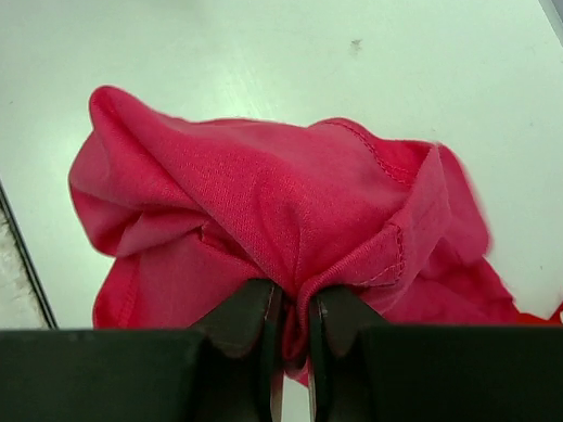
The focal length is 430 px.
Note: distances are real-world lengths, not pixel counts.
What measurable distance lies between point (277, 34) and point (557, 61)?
0.37 metres

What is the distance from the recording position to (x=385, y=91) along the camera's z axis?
1.689 feet

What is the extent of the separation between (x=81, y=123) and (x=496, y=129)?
495 mm

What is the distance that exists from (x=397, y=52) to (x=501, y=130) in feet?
0.53

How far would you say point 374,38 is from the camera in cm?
52.1

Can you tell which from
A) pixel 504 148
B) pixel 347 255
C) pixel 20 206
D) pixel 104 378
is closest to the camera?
pixel 104 378

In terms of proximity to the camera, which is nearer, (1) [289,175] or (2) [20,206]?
(1) [289,175]

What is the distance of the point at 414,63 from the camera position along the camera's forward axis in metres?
0.52

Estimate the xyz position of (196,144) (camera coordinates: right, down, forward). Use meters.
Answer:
(-0.027, -0.021, 0.137)

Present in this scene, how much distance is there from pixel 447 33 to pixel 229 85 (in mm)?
285

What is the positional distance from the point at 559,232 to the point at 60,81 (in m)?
0.62

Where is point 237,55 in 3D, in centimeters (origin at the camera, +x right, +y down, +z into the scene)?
(-5.3, -18.5, 50.7)

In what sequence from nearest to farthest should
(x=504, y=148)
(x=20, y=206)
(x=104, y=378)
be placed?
(x=104, y=378)
(x=20, y=206)
(x=504, y=148)

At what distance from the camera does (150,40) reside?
501 millimetres

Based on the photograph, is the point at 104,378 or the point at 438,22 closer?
the point at 104,378

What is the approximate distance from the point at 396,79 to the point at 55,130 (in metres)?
0.40

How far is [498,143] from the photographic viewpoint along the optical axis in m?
0.52

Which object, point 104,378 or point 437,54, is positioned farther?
point 437,54

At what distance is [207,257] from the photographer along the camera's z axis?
0.14 m

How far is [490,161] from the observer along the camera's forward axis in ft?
1.69

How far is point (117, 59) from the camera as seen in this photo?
49.7 cm

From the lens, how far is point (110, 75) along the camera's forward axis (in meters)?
0.49

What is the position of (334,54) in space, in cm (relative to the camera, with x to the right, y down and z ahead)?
(6.5, -19.1, 51.5)
